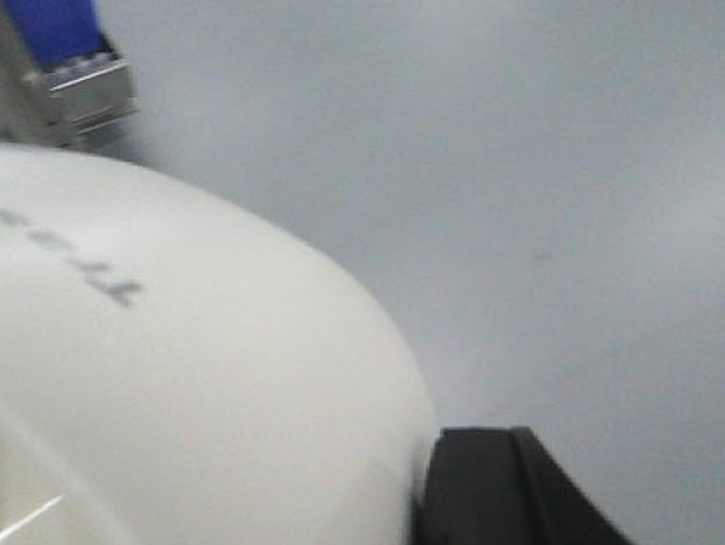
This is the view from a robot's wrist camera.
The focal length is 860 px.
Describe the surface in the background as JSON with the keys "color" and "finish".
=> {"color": "grey", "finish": "smooth, slightly shiny"}
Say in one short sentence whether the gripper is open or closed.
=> The photo doesn't show enough of the gripper to tell whether it's open or closed.
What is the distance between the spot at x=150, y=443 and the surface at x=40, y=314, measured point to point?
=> 0.017 m.
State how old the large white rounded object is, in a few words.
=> Can't tell from the photo.
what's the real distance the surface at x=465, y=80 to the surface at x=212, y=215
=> 1.579 m.
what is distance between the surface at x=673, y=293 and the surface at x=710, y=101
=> 0.433 m.
